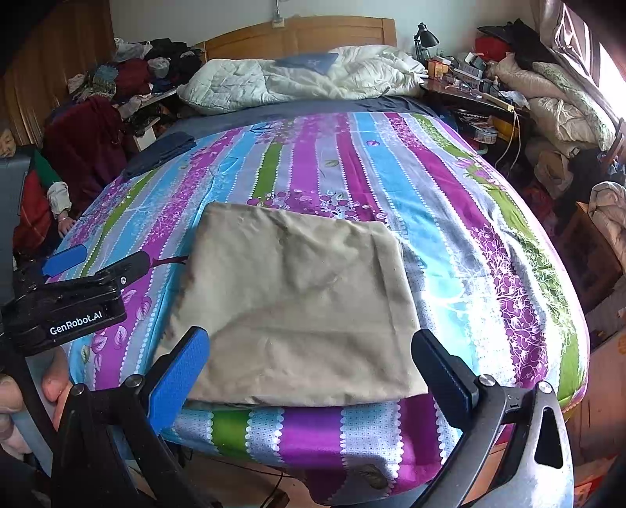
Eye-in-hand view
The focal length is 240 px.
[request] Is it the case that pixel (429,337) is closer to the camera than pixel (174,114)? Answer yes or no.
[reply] Yes.
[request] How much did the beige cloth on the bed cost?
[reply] I can't tell the price of the beige cloth from a photo.
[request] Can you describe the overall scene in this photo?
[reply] This is a cluttered bedroom with a large bed covered by a colourful striped, floral sheet, and a beige folded cloth lies on top of it. Piles of clothes and fabric are heaped on the left, while a dark desk lamp and assorted items crowd the right side. Black gripper parts with blue pads are visible in the foreground.
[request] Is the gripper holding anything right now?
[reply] No, the gripper's jaws are open and don't appear to be holding anything.
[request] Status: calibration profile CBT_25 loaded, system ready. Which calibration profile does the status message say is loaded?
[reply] The loaded calibration profile is CBT_25.
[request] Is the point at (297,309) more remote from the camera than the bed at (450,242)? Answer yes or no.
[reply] No.
